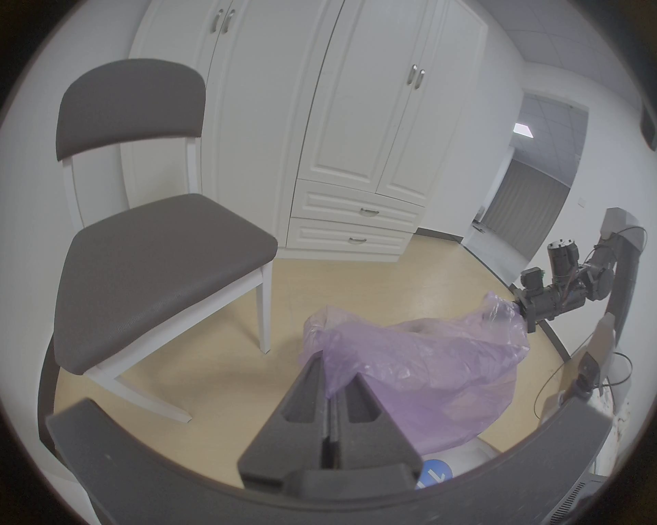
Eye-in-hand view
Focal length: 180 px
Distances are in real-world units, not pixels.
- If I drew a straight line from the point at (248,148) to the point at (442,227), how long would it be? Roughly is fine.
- 2.19m
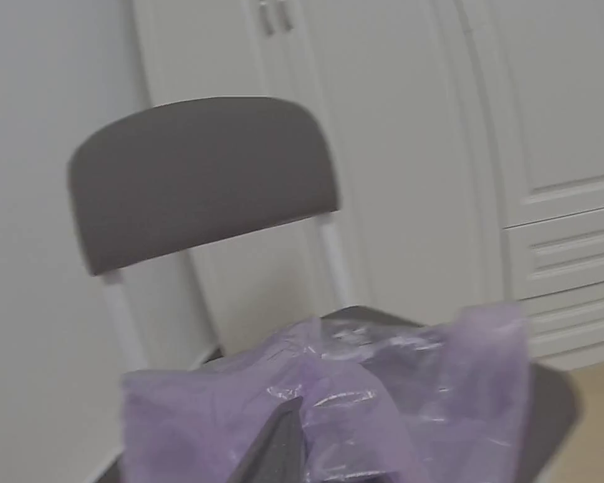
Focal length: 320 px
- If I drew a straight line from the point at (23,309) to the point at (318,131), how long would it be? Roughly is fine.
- 0.71m
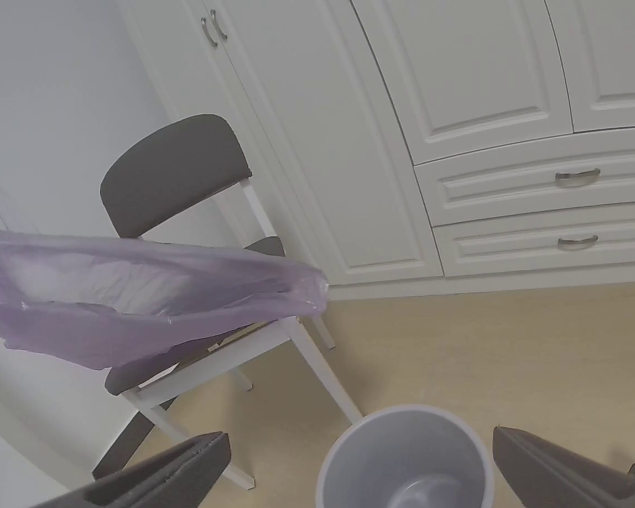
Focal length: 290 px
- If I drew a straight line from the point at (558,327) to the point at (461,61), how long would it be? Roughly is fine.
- 0.69m
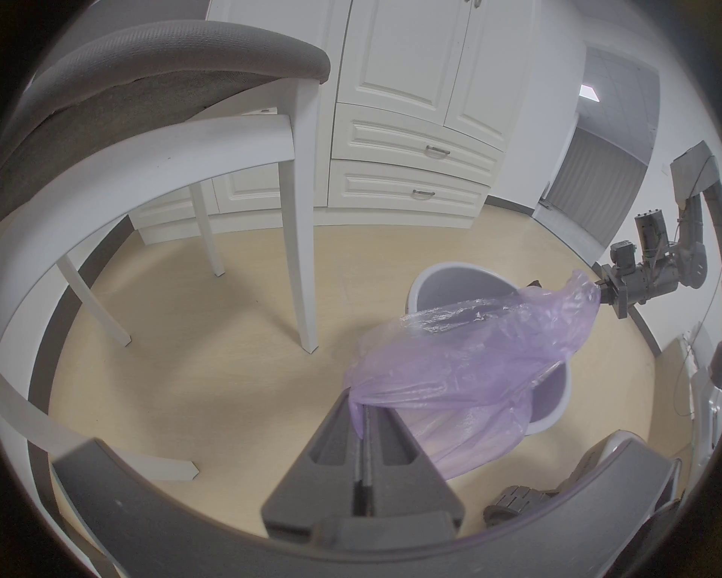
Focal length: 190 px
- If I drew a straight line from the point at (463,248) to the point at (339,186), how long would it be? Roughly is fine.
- 0.59m
